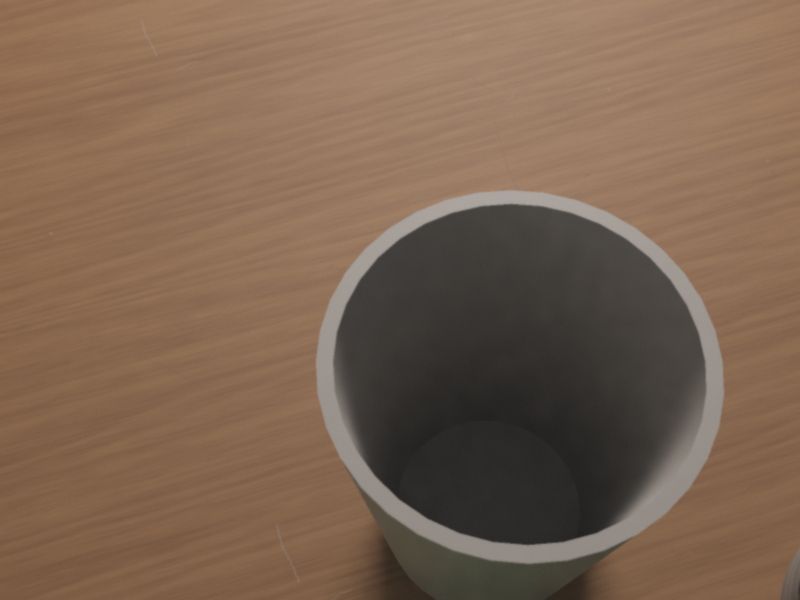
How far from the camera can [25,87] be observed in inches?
13.43

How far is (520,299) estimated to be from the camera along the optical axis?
243 mm

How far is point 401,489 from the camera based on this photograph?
27.9 cm

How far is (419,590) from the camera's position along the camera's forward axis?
272 mm

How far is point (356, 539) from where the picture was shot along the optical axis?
0.28 meters

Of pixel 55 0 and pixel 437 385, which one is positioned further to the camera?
pixel 55 0

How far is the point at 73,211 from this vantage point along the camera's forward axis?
1.053 ft

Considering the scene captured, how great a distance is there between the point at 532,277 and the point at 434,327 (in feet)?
0.08

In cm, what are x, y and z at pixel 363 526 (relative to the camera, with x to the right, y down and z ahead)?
(-0.9, 5.5, 27.9)

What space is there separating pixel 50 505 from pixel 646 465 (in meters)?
0.15

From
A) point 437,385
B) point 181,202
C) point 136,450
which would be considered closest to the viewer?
point 437,385

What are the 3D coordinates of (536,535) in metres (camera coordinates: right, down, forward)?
(0.033, 0.056, 0.274)

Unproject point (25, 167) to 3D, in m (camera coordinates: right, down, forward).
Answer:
(-0.107, -0.038, 0.328)

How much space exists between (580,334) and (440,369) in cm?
3.5

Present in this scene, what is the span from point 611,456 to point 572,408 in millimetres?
17

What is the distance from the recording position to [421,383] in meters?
0.26

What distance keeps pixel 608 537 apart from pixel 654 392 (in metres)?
0.05

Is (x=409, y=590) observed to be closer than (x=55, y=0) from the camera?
Yes

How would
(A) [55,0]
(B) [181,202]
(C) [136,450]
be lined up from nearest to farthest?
1. (C) [136,450]
2. (B) [181,202]
3. (A) [55,0]

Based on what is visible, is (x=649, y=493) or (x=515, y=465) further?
(x=515, y=465)

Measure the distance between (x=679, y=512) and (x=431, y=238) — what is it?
10.8 centimetres

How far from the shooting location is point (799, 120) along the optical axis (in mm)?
335

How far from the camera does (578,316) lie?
0.24m
